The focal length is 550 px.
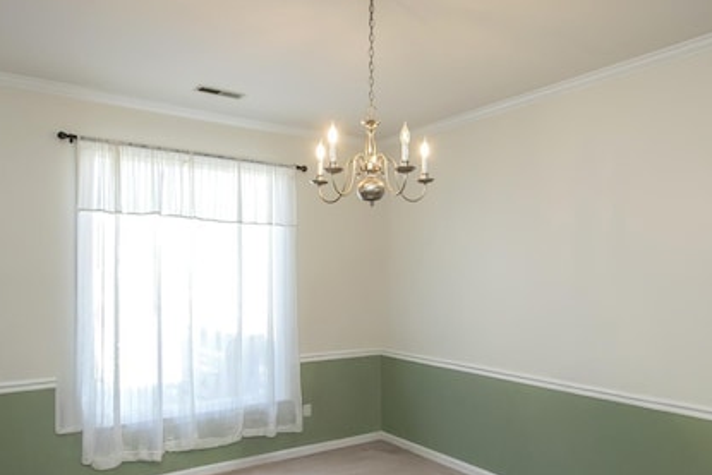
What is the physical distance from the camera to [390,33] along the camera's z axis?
278cm

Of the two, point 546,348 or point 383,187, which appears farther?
point 546,348

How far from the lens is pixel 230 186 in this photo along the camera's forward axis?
13.7 ft

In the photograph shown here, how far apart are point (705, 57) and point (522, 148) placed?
1177 millimetres

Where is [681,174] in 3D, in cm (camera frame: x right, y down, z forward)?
(171, -33, 288)

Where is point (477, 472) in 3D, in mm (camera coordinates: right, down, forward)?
(889, 1715, 3911)

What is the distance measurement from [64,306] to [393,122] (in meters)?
2.69

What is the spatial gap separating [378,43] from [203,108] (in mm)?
1665

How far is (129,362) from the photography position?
365cm

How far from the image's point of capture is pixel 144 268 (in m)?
3.75

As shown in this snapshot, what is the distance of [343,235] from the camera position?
4789mm

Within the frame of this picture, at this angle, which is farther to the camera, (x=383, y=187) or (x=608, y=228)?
(x=608, y=228)

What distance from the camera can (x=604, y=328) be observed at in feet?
10.5

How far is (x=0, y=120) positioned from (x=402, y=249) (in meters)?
2.99

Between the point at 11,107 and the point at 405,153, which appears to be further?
the point at 11,107

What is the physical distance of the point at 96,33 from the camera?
2.82 meters

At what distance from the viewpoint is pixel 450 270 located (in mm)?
4280

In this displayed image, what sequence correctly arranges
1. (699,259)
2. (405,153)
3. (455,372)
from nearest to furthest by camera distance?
(405,153)
(699,259)
(455,372)

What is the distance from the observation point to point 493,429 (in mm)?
3820

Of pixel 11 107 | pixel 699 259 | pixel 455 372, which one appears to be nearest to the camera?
pixel 699 259

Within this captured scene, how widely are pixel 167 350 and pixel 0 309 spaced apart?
3.31ft

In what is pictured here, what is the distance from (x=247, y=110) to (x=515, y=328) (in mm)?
2450

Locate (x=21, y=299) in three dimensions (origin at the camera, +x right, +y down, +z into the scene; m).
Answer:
(-2.04, 0.38, 3.41)
